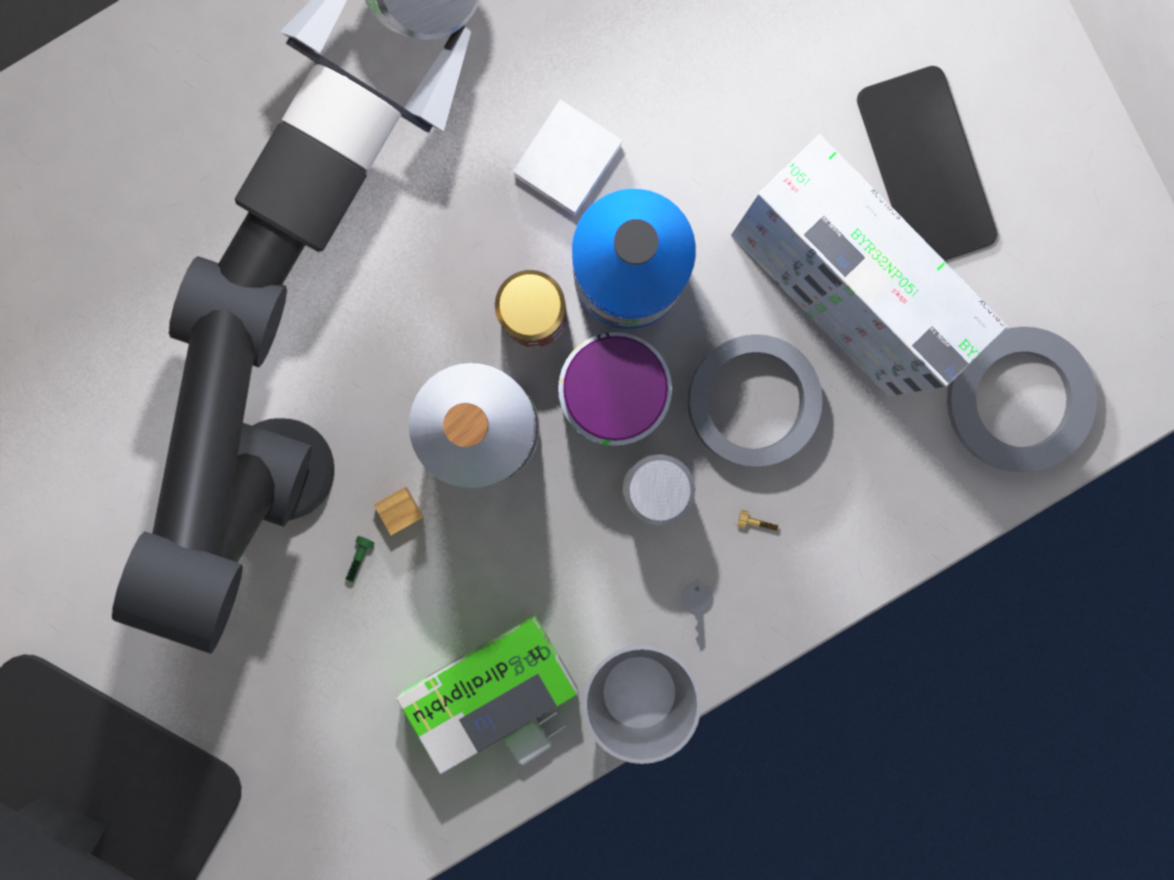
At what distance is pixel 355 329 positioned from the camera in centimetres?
192.9

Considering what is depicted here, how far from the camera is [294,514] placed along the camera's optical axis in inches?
74.58

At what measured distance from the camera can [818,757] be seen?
2.821 m

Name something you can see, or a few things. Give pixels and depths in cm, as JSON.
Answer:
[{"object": "bottle", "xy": [632, 257], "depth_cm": 161.8}, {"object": "bolt", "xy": [754, 521], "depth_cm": 191.8}]

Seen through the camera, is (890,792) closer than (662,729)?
No

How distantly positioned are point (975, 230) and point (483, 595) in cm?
49.0

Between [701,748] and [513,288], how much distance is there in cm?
114.6

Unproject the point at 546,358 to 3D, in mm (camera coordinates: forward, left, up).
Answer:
(1929, 33, 66)

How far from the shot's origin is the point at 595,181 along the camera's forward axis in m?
1.900

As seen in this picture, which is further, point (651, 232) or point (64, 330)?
point (64, 330)

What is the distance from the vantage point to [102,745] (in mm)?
1918

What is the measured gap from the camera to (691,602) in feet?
6.315

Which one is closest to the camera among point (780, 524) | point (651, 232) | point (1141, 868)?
point (651, 232)

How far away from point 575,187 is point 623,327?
116mm

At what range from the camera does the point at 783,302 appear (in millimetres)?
1929

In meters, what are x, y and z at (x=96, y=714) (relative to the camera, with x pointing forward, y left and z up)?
(1.918, 0.391, -0.219)

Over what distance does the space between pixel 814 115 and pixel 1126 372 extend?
1.063 ft

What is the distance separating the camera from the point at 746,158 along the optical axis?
1.929 metres
